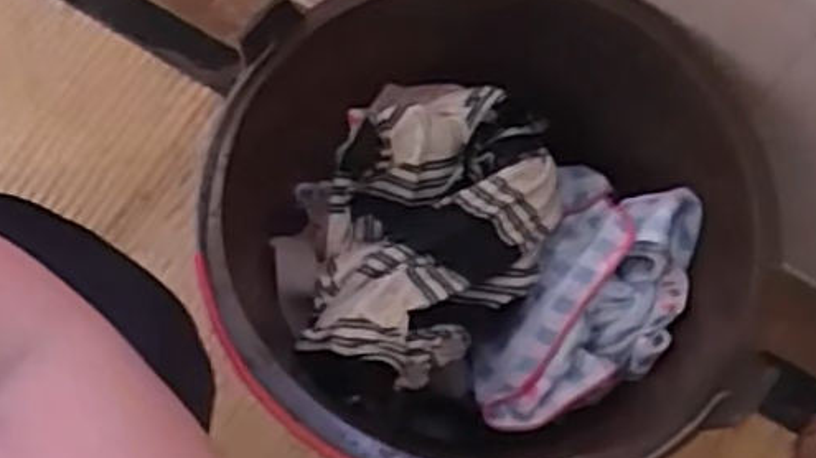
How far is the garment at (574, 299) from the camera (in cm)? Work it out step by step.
Edge pixels: (643, 194), (529, 431)
Real span ≈ 13.7 cm
Span in the image = √((643 − 529)² + (431 − 194)²) = 263 px
Focal length ≈ 1010 px
Depth = focal length × real span ÷ span in the image = 1010 × 13.7 ÷ 263 = 52.6 cm
